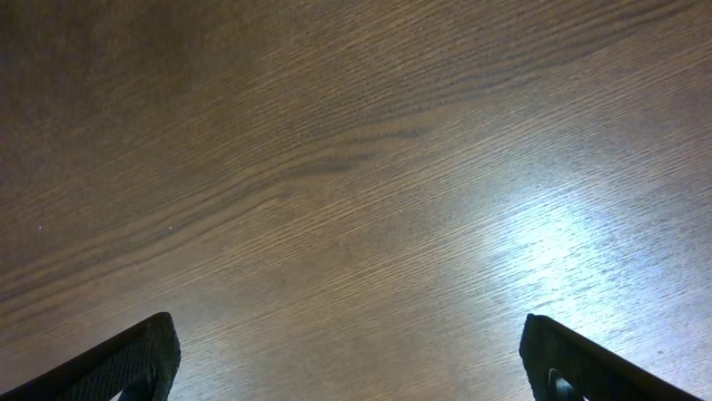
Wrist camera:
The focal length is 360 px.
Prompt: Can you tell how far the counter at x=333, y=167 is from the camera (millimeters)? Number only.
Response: 234

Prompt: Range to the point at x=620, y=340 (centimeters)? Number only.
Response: 26.9

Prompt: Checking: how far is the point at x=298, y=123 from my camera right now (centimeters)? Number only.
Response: 22.6

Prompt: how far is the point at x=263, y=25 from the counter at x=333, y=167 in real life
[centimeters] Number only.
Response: 9.4

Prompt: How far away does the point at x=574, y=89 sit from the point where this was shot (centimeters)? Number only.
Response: 22.1

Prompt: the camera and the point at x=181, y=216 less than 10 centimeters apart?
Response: no

